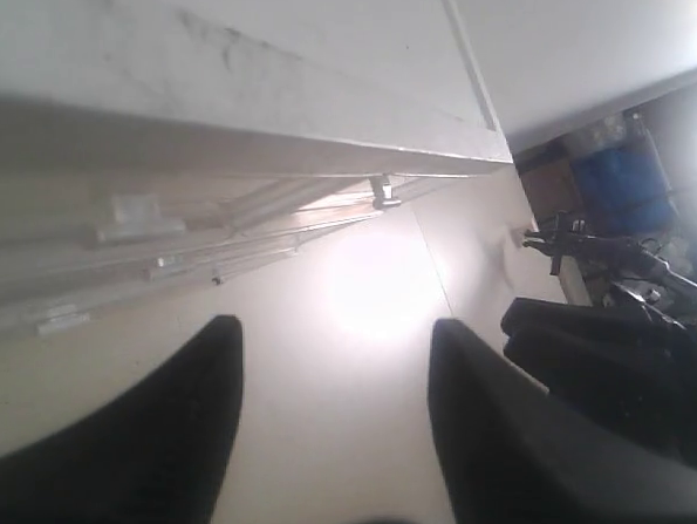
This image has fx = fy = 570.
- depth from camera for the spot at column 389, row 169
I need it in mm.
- ~192 mm
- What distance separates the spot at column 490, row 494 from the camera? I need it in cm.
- ~8.8 cm
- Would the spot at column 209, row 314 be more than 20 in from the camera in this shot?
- no
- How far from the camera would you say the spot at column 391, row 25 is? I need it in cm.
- ~22.5 cm
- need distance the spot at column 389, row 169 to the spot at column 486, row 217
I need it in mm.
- ~1171 mm
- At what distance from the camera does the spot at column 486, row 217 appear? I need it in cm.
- ~132.1 cm
